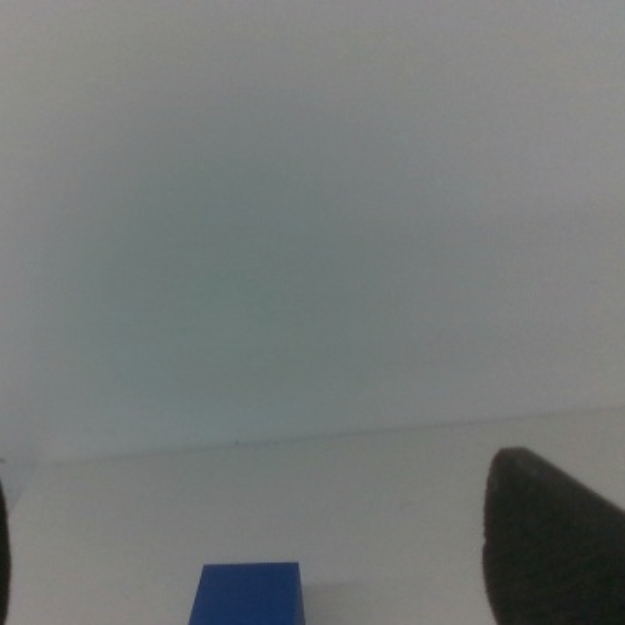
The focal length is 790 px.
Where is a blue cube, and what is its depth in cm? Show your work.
Pixel: (249, 596)
Edges: (197, 593), (301, 593)
Size in the image = 301 - 197 = 104 px
Actual size ≈ 5.1 cm
Distance from the camera = focal length × actual size / size in the image = 790 × 5.1 / 104 = 38.7 cm
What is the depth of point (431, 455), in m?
0.60
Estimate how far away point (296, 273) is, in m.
0.61
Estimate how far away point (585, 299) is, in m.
0.61
